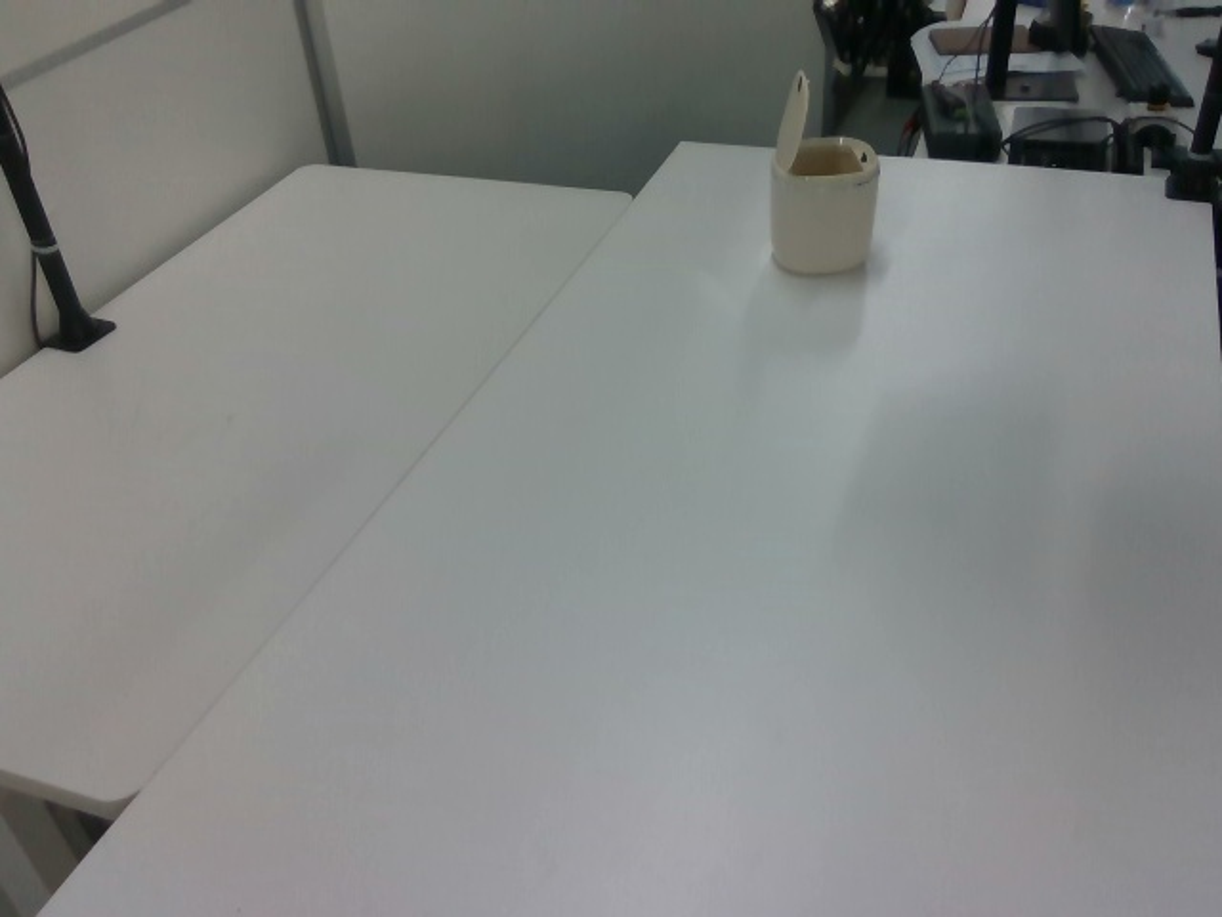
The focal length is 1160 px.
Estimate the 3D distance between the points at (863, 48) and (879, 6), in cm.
4.6
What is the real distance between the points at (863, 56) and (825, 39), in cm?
4.3
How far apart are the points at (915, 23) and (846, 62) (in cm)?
7.6
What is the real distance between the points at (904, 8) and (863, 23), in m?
0.038
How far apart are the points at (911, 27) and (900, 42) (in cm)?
1.7
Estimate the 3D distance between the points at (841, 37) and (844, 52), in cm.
1.9
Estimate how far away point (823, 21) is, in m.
1.060
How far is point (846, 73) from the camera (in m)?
1.115
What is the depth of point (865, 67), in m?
1.120
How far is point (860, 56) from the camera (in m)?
1.099
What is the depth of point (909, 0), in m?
1.077
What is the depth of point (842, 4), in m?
1.054
